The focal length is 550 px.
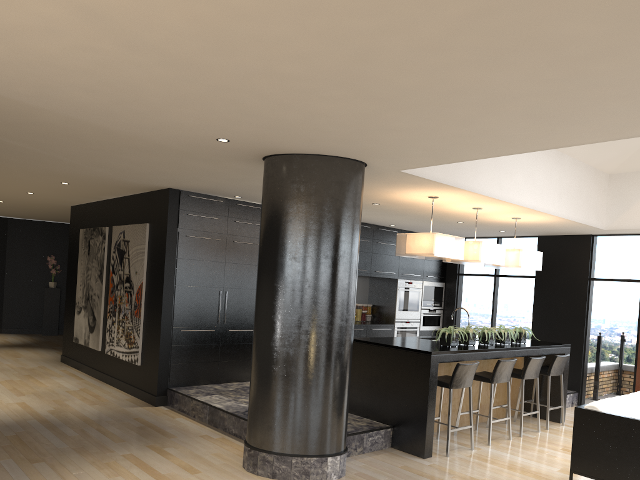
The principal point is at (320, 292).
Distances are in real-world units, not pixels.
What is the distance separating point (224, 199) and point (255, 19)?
5.18 m

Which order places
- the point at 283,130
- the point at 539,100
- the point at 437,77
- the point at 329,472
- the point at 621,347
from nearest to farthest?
the point at 437,77 → the point at 539,100 → the point at 283,130 → the point at 329,472 → the point at 621,347

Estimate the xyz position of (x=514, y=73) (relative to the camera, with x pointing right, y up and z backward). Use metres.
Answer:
(0.93, 1.05, -2.65)

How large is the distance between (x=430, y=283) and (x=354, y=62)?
8.08 metres

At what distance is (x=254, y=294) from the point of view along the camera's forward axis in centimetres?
777

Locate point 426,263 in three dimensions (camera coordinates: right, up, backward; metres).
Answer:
(2.00, 0.55, -10.33)

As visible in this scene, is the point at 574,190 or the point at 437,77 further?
the point at 574,190

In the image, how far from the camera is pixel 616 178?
801 cm

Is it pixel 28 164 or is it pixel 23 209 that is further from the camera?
pixel 23 209

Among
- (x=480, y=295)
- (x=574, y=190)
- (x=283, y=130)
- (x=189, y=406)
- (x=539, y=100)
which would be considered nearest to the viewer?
(x=539, y=100)

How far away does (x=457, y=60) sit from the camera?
255cm

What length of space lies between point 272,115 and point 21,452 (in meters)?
3.71

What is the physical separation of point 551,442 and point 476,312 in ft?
13.6

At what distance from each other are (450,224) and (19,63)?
22.4 ft

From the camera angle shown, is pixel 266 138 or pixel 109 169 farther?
pixel 109 169

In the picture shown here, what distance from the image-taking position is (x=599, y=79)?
8.71 feet

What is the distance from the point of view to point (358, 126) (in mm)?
3702

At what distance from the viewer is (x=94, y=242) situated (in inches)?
339

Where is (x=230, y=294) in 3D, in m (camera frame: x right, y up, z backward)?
(-1.22, -0.02, -7.50)

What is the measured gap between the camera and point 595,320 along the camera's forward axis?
875cm

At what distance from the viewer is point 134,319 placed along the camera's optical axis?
7403mm

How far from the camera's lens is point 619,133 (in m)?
3.47

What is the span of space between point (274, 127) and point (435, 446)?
3836 millimetres
